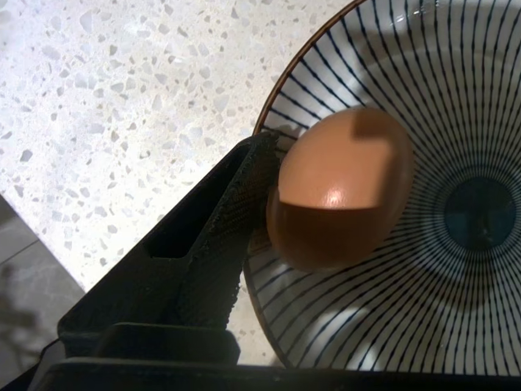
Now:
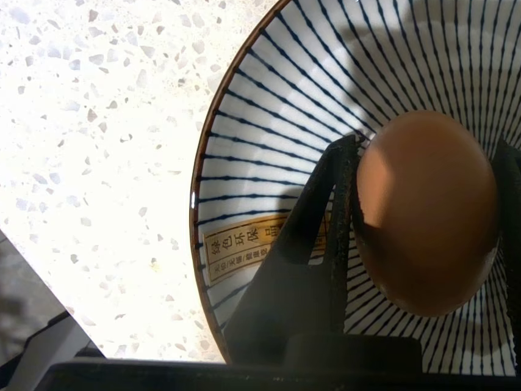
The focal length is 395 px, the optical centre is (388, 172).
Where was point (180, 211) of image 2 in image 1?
hidden
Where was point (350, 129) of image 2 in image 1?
hidden
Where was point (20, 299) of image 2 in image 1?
[33, 311]
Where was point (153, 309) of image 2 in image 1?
hidden
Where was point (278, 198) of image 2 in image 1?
hidden
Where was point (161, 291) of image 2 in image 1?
hidden
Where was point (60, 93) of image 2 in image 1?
[86, 118]
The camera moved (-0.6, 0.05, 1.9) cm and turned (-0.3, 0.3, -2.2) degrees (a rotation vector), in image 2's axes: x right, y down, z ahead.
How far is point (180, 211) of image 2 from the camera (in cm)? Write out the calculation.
Same point in image 1: hidden, so can't triangulate
Depth ~ 13.8 cm
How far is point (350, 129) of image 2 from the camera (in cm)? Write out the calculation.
Same point in image 1: hidden, so can't triangulate
Depth ~ 14.2 cm
